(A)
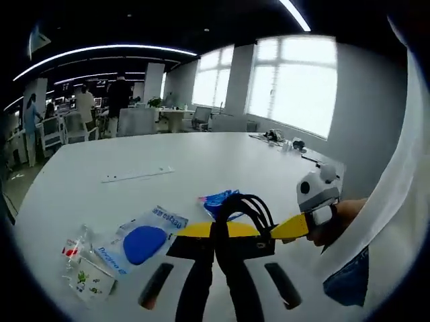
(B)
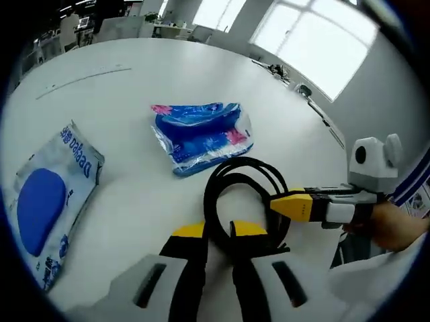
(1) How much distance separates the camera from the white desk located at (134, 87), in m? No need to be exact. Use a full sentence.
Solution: The white desk located at (134, 87) has a depth from the camera of 0.2 m.
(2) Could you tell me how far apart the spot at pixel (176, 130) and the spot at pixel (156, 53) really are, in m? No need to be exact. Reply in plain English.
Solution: Straight-line distance, the spot at pixel (176, 130) to the spot at pixel (156, 53): 0.4 m.
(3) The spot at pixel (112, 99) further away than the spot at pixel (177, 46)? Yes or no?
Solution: No.
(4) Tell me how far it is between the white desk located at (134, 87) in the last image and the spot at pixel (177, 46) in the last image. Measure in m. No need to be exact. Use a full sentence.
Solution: The 3D distance between the white desk located at (134, 87) in the last image and the spot at pixel (177, 46) in the last image comes to 0.5 m.
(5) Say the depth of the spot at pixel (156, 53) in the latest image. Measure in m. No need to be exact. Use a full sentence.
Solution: The distance between the lens and the spot at pixel (156, 53) in the latest image is 0.4 m.
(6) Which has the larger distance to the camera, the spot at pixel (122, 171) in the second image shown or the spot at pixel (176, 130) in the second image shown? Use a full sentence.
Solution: Seen from the camera, of the spot at pixel (122, 171) in the second image shown and the spot at pixel (176, 130) in the second image shown the further one is the spot at pixel (176, 130) in the second image shown.
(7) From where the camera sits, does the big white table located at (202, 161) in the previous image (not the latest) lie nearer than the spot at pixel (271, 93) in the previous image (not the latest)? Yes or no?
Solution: Yes.
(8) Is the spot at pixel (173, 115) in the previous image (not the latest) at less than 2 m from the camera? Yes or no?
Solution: No.
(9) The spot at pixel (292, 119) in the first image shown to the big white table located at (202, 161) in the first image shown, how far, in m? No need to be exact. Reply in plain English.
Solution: Straight-line distance, the spot at pixel (292, 119) in the first image shown to the big white table located at (202, 161) in the first image shown: 2.1 m.
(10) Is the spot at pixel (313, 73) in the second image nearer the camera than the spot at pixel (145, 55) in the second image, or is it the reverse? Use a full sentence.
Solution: Of the spot at pixel (313, 73) in the second image and the spot at pixel (145, 55) in the second image, the one in front from the camera's view is the spot at pixel (145, 55) in the second image.
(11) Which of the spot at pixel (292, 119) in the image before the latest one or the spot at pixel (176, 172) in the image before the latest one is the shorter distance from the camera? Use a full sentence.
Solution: Of the spot at pixel (292, 119) in the image before the latest one and the spot at pixel (176, 172) in the image before the latest one, the camera is closer to the spot at pixel (176, 172) in the image before the latest one.
